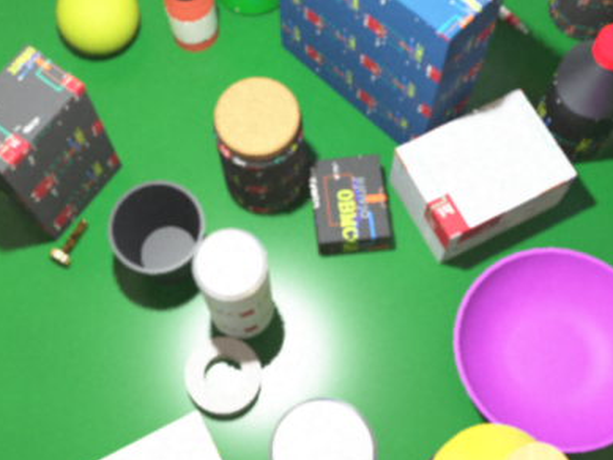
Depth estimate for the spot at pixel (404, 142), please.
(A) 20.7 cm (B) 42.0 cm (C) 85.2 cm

C

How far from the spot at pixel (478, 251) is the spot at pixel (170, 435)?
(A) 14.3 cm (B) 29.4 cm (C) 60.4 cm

B

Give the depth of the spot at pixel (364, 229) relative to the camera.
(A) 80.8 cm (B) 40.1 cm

A

